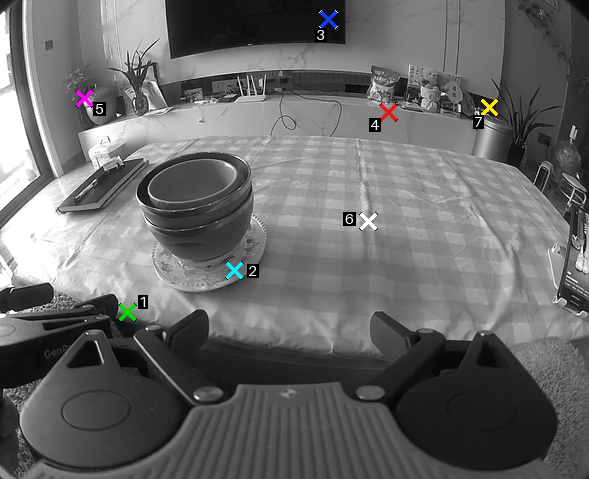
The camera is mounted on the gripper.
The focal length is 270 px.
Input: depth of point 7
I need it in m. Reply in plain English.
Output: It's about 1.45 metres away.
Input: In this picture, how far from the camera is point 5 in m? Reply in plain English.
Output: It's 1.59 metres away.
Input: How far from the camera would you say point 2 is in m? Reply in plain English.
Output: Approximately 0.31 metres.
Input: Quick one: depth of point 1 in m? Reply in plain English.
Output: That's 0.28 metres.
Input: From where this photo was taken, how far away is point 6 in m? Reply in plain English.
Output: It's roughly 0.39 metres from the lens.
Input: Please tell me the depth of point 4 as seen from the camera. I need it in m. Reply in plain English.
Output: That's 1.48 metres.
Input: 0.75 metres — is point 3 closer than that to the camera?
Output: No
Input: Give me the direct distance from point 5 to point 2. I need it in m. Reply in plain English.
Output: Roughly 2.47 metres.
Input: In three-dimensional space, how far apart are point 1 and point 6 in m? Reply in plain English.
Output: Somewhere around 0.35 metres.
